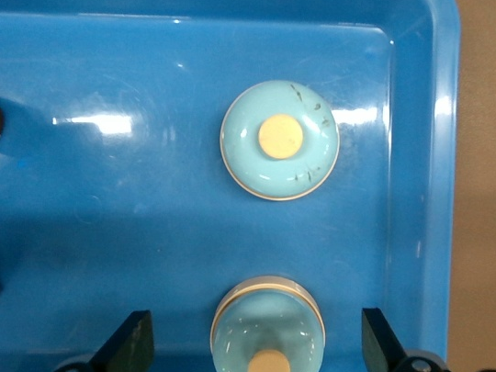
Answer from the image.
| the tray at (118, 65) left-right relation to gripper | left |
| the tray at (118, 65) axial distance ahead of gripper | 5 centimetres |
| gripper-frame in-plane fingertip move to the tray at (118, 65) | 8 centimetres left, 12 centimetres up |
